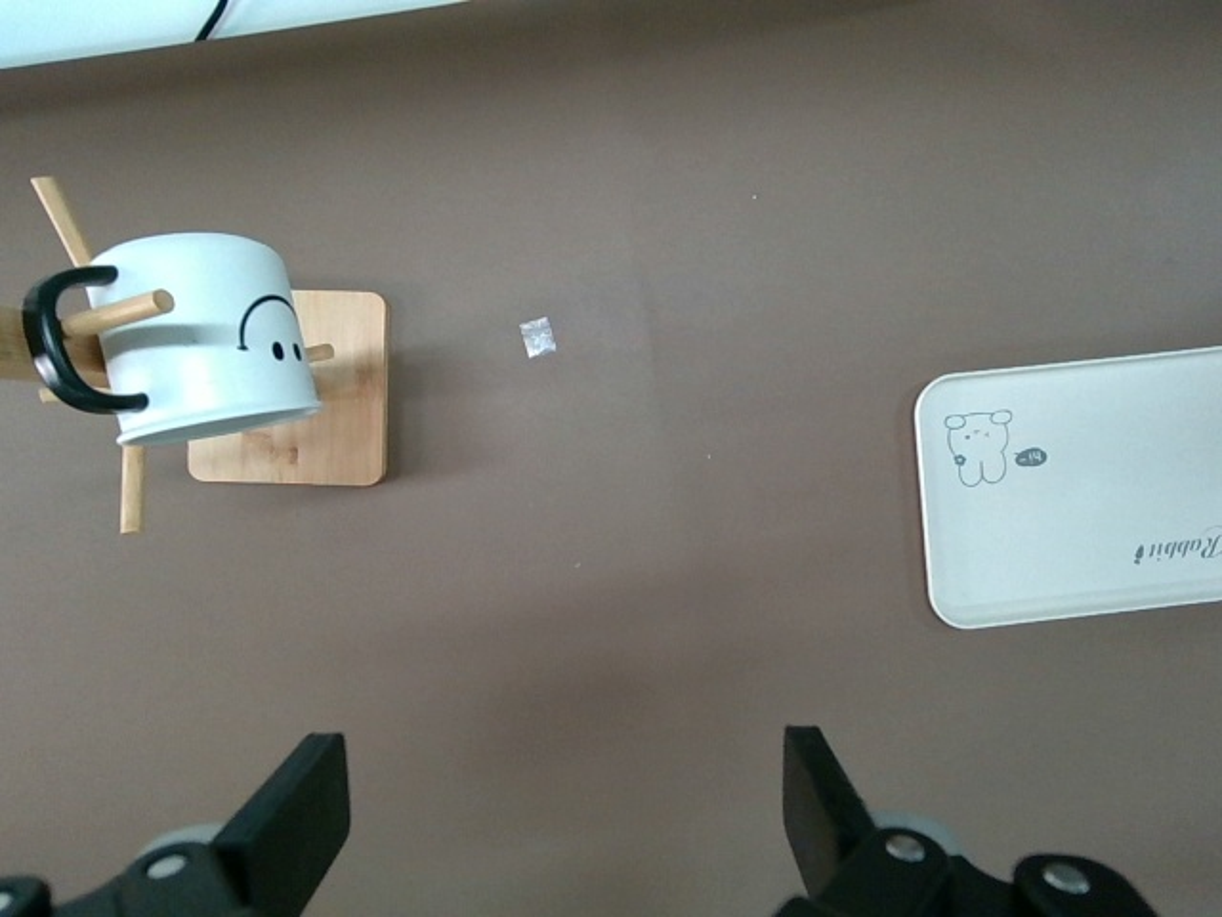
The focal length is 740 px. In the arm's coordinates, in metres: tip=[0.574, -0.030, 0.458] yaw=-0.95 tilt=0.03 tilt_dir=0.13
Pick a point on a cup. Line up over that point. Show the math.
Cup: at (201, 341)
Where the gripper would land: (598, 507)
Error right in the image ≈ -0.174 m
Error up in the image ≈ 0.112 m
Image right, in the arm's axes = (cos(yaw), sin(yaw)) = (cos(-0.95), sin(-0.95)) = (0.582, -0.813)
Image up, in the arm's axes = (-sin(yaw), cos(yaw)) = (0.813, 0.582)
Move = error right × image right + error up × image up = -0.174 × (0.582, -0.813) + 0.112 × (0.813, 0.582) = (-0.010, 0.207) m
Target = tip + move = (0.574, -0.030) + (-0.010, 0.207) = (0.564, 0.177) m
Length of the move = √((-0.010)² + 0.207²) = 0.207 m
Lined up before the move (within 0.02 m)? 0.207 ≥ 0.02, so no
